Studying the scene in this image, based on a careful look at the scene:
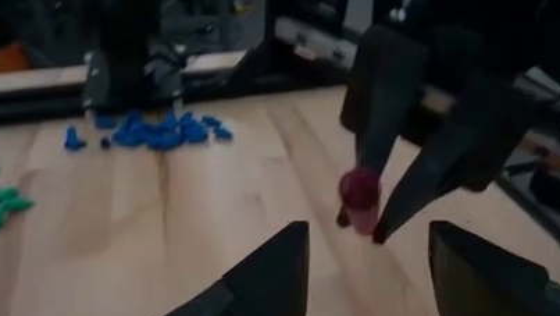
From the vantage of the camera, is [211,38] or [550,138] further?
[211,38]

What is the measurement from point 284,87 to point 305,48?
445 mm

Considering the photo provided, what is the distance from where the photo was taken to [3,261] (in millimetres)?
401

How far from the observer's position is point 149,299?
1.166 feet

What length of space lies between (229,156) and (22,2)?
273.7 cm

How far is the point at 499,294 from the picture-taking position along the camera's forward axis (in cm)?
6.7

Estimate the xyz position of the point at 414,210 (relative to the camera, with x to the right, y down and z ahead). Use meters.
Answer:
(0.053, 0.021, 0.172)

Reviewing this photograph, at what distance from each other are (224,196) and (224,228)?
4.9cm

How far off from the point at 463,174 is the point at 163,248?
0.286m

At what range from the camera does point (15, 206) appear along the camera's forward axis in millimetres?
457

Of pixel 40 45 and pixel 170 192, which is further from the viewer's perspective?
pixel 40 45

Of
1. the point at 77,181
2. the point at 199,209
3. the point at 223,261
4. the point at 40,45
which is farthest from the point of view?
the point at 40,45

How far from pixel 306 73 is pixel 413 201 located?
0.356 ft

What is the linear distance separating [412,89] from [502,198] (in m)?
0.316

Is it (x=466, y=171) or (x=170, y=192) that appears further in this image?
(x=170, y=192)

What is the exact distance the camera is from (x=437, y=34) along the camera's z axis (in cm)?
19.6

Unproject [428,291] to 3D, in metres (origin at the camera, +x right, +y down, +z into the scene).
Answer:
(0.118, 0.106, 0.342)

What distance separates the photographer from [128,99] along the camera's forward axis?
0.611m

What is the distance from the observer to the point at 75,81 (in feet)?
2.251

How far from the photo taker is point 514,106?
6.63 inches

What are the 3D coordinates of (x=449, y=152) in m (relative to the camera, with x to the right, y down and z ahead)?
(0.067, -0.002, 0.170)

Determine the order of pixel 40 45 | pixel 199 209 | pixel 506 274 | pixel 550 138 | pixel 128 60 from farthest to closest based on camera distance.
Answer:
pixel 40 45 → pixel 128 60 → pixel 199 209 → pixel 550 138 → pixel 506 274

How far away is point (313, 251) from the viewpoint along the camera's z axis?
39.0 cm
